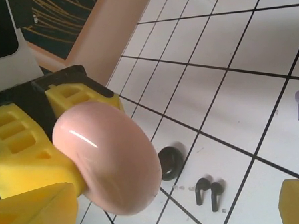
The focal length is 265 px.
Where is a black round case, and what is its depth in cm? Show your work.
Location: (170, 163)
Edge pixels: (169, 146), (174, 179)
Span in the image = √((174 − 169)² + (179 − 146)²) = 33 px
Actual span ≈ 4.6 cm
Depth = focal length × actual span ÷ span in the image = 265 × 4.6 ÷ 33 = 36.9 cm
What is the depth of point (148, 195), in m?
0.099
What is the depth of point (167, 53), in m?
0.540
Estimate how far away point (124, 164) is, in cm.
9.1
